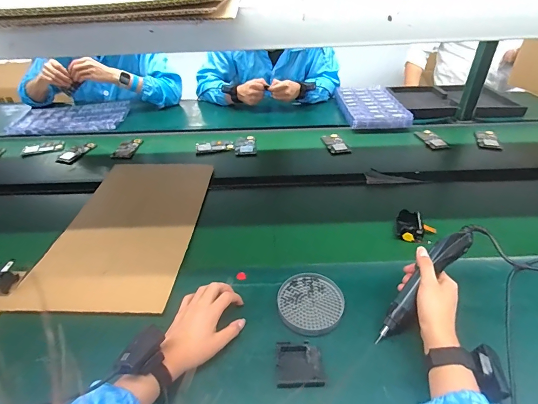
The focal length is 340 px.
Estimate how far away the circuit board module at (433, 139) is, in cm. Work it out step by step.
Edge pixels: (414, 133), (449, 147)
Physical size ≈ 12.3 cm
Apparent size = √((449 - 414)² + (147 - 133)²) = 38 px
Depth = focal length × physical size / apparent size = 340 × 12.3 / 38 = 110.1 cm
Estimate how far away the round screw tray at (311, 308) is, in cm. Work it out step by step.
Edge pixels: (276, 303), (345, 303)
Physical size ≈ 12.2 cm
Apparent size = 345 - 276 = 69 px
Depth = focal length × physical size / apparent size = 340 × 12.2 / 69 = 60.1 cm
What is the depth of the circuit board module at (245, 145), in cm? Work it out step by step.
Edge pixels: (234, 145), (256, 145)
Physical size ≈ 7.2 cm
Apparent size = 256 - 234 = 22 px
Depth = focal length × physical size / apparent size = 340 × 7.2 / 22 = 111.3 cm
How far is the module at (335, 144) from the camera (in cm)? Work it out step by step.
Edge pixels: (321, 136), (350, 152)
Physical size ≈ 10.8 cm
Apparent size = √((350 - 321)² + (152 - 136)²) = 33 px
Depth = focal length × physical size / apparent size = 340 × 10.8 / 33 = 111.3 cm
